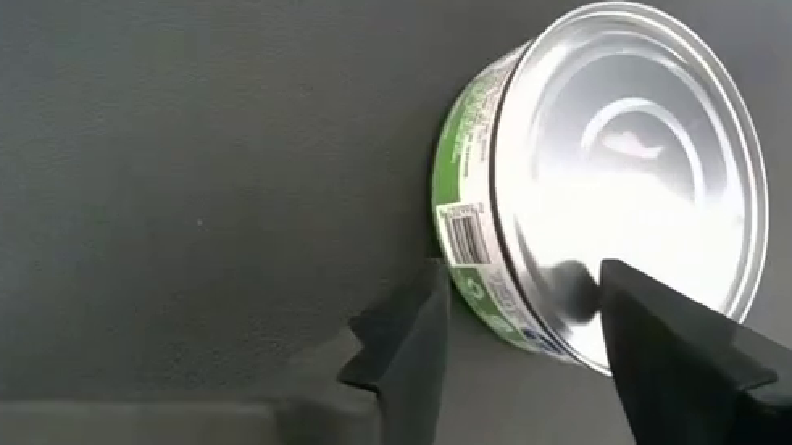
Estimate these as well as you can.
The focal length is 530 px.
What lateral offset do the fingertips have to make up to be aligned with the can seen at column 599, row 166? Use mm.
17mm right
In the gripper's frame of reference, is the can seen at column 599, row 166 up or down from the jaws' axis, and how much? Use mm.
23mm up
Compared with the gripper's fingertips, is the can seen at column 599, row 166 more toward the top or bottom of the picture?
top
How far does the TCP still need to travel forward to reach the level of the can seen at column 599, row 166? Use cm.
1.3cm
